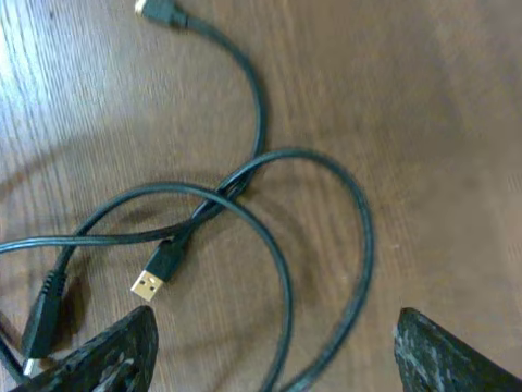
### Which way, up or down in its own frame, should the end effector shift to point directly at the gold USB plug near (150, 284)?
down

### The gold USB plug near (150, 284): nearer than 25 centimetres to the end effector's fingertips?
yes

